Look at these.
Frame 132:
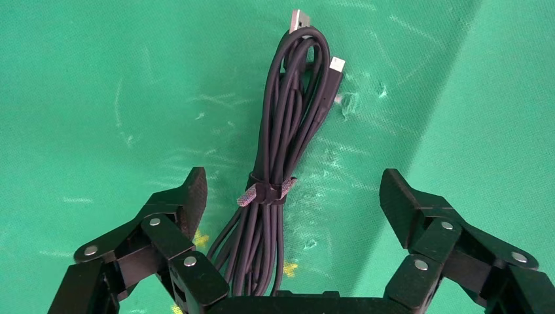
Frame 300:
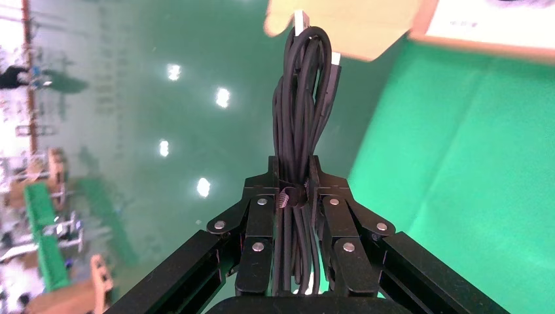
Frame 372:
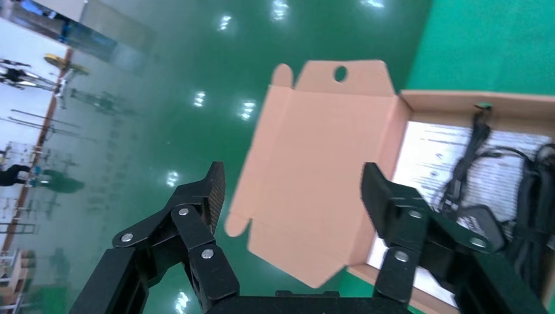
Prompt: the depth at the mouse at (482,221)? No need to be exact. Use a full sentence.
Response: By my estimate, the mouse at (482,221) is 278 mm from the camera.

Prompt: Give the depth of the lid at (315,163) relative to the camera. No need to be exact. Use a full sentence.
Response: Measured from the camera, the lid at (315,163) is 410 mm away.

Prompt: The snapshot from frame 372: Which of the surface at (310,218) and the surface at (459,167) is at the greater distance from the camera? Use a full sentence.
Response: When the surface at (310,218) and the surface at (459,167) are compared by camera distance, the farther is the surface at (310,218).

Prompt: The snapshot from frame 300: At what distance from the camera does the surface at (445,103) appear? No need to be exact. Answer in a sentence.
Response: The distance from the camera to the surface at (445,103) comes out to 358 mm.

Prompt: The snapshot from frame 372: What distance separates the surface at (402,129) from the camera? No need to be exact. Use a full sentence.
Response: The distance between the lens and the surface at (402,129) is 359 mm.

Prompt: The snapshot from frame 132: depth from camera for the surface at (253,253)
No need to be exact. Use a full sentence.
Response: In camera coordinates, the surface at (253,253) has a depth of 155 mm.

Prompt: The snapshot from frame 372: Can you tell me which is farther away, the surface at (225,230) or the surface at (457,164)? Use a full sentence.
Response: Comparing the surface at (457,164) and the surface at (225,230), the more distant object is the surface at (225,230).

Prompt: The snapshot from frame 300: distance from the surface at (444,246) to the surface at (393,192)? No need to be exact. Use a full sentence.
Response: The surface at (444,246) and the surface at (393,192) are 96 mm apart.

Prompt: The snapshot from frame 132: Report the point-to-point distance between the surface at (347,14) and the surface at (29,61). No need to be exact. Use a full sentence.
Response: The 3D distance between the surface at (347,14) and the surface at (29,61) comes to 187 mm.

